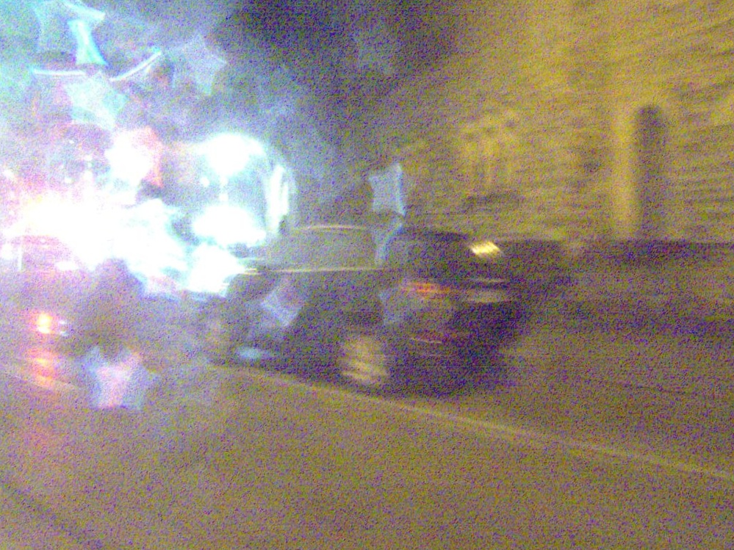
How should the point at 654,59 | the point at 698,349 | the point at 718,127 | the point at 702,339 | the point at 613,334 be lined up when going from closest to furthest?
the point at 698,349, the point at 702,339, the point at 613,334, the point at 718,127, the point at 654,59

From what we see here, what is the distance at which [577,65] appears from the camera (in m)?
13.6

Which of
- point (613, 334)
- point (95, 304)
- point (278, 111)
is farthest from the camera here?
point (278, 111)

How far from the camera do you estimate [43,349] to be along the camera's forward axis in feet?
34.9

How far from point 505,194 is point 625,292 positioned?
5.06m

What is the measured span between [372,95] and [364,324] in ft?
61.5

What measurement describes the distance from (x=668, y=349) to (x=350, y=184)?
20.5 metres

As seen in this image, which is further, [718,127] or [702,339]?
[718,127]

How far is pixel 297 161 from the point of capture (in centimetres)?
2829

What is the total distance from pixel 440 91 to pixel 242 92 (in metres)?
10.8

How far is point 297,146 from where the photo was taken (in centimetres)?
2831

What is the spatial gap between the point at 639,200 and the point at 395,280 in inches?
338

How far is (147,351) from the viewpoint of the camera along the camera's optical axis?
13090mm

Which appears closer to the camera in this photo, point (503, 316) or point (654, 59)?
point (503, 316)

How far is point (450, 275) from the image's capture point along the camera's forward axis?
6727mm

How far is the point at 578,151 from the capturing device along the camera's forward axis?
13648 mm

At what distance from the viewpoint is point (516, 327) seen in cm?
694

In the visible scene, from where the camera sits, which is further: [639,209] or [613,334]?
[639,209]

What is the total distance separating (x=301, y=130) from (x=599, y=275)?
1894 cm

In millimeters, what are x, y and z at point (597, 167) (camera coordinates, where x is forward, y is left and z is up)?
(13787, -4490, 2028)

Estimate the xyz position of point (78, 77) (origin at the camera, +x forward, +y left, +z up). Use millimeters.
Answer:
(24370, 9310, 6277)

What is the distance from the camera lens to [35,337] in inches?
469

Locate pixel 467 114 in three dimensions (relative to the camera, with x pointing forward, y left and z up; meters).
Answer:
(17.60, -2.49, 3.83)
